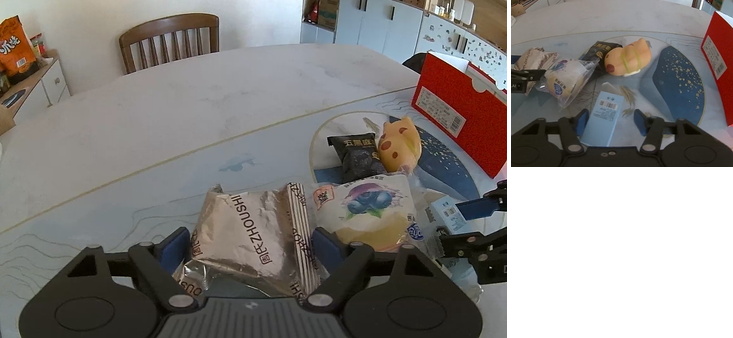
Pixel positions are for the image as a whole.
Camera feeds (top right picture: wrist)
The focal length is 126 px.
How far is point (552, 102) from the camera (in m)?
0.19
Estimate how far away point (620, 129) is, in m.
0.16
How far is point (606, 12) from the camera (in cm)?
36.6
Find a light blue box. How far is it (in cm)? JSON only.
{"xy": [604, 115], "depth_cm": 12.9}
